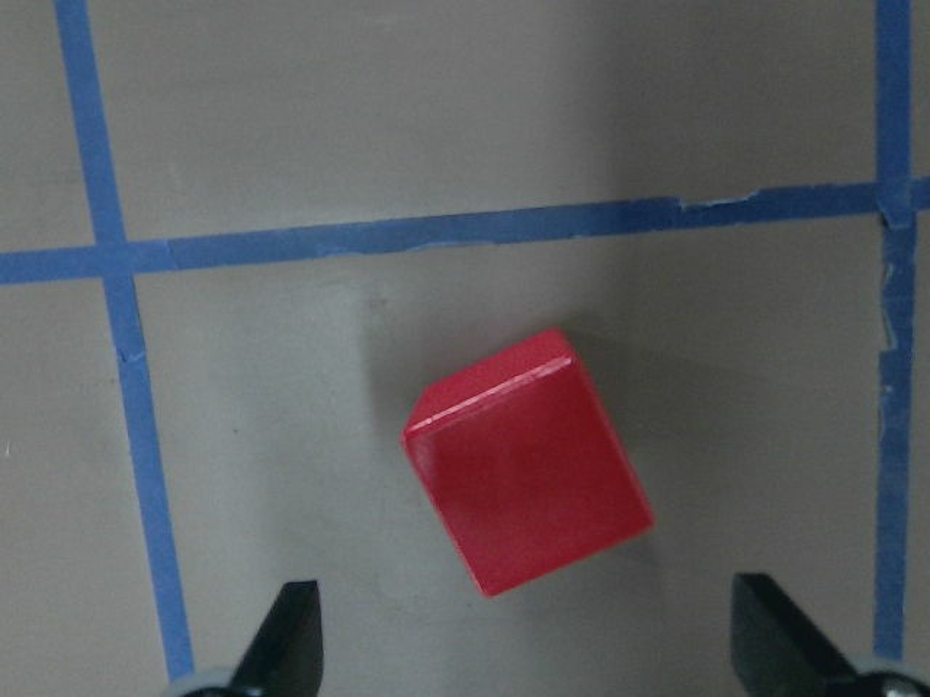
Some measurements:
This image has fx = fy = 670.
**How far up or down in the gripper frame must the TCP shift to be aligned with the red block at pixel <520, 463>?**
Up 2.9 cm

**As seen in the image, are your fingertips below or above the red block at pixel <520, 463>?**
Below

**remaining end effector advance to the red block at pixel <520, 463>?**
About 0.9 cm

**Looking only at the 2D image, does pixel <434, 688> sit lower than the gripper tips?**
Yes

